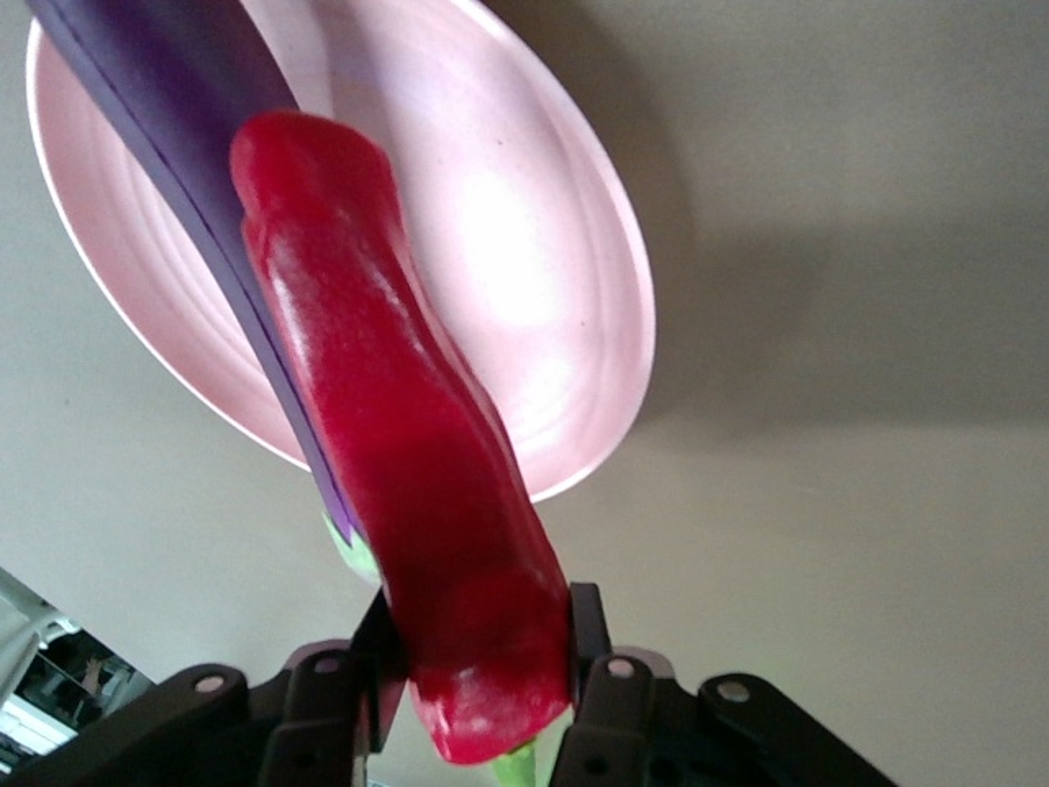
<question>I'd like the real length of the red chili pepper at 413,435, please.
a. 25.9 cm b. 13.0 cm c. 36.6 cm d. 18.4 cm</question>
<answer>b. 13.0 cm</answer>
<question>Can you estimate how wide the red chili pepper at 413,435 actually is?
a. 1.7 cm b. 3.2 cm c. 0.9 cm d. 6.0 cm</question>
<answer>b. 3.2 cm</answer>
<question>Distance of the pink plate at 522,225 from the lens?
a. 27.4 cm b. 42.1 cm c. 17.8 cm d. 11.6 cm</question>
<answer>c. 17.8 cm</answer>
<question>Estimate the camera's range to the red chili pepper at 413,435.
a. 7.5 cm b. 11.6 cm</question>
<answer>b. 11.6 cm</answer>
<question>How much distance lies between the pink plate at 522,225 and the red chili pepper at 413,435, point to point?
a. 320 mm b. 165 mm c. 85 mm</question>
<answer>c. 85 mm</answer>
